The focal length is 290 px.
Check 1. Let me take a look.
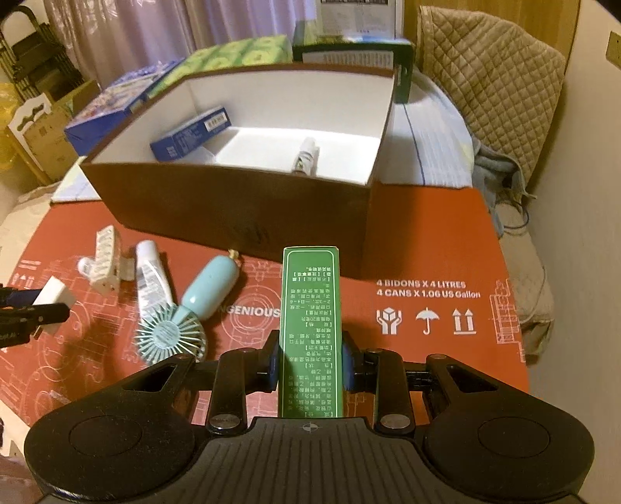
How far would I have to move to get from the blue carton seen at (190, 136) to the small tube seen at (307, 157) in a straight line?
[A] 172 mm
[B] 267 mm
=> [A] 172 mm
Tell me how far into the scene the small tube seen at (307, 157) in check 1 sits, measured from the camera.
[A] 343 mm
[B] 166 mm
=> [A] 343 mm
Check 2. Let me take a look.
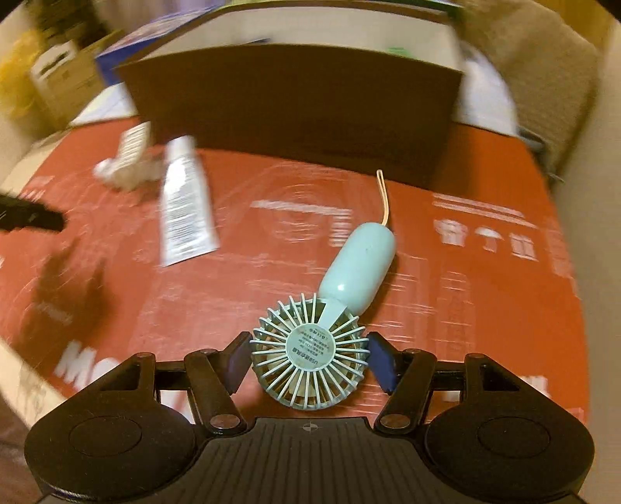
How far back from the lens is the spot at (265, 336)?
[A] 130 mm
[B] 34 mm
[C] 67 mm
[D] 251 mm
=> [A] 130 mm
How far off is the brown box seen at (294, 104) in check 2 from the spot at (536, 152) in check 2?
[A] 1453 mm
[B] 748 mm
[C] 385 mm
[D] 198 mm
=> [B] 748 mm
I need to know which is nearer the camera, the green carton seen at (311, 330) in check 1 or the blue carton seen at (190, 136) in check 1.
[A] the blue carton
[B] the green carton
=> [B] the green carton
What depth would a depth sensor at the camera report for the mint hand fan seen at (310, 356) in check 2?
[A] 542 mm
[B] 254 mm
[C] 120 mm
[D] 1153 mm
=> [C] 120 mm
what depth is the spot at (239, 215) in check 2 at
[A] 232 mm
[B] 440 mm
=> [A] 232 mm
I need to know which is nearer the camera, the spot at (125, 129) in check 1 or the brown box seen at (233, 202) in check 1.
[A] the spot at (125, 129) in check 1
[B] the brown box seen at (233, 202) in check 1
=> [B] the brown box seen at (233, 202) in check 1
